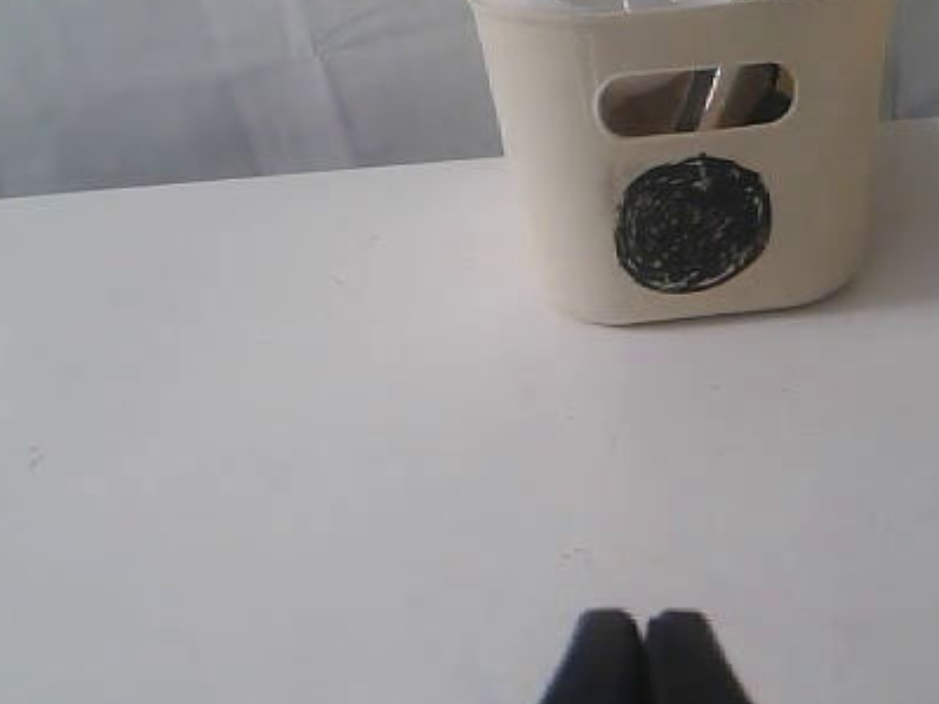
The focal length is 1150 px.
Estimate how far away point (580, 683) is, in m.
0.099
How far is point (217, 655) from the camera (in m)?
0.372
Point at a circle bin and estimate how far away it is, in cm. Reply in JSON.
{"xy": [728, 220], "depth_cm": 48.7}
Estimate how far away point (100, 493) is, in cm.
45.5
